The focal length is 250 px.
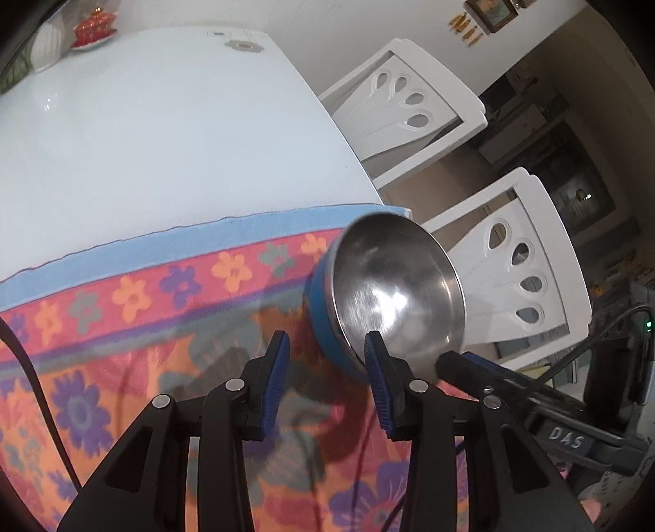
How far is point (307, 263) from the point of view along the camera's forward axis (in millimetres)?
200

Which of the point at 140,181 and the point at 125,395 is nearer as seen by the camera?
the point at 125,395

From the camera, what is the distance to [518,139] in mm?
3216

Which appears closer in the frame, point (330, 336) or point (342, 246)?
point (330, 336)

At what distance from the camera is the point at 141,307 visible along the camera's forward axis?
129mm

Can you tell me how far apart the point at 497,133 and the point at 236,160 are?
5.264 metres

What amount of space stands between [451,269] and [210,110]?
0.305 meters

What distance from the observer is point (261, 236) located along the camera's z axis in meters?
0.191

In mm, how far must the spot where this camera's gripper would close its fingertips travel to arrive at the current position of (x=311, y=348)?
47

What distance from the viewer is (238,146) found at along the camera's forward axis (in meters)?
0.225

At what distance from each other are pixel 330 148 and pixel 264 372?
0.287 metres

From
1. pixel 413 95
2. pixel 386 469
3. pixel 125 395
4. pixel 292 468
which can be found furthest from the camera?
pixel 413 95

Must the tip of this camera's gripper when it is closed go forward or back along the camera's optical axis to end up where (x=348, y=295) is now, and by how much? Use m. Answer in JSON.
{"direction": "forward", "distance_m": 0.028}

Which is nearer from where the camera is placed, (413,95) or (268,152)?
(268,152)

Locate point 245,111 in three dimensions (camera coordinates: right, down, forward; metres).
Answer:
(-0.098, -0.199, 0.253)

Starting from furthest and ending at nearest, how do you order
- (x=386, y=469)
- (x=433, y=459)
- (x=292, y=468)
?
(x=386, y=469), (x=292, y=468), (x=433, y=459)

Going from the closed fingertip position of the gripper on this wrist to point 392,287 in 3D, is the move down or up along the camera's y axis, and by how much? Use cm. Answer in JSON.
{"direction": "up", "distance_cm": 2.4}

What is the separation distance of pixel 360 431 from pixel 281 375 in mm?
114

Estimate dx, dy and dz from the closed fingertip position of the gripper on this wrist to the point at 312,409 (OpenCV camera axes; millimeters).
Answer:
(-9, 59, 25)

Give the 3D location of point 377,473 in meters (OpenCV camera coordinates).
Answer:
(0.042, 0.162, 0.153)

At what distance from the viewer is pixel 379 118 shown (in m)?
0.503

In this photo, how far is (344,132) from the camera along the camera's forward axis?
1.862 ft

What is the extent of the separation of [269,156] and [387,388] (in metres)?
0.242

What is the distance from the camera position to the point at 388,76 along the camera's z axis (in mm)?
474

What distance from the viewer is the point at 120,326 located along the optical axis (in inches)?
4.60

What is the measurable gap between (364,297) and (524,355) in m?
0.457

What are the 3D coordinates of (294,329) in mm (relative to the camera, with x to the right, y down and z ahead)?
(-21, 40, 172)
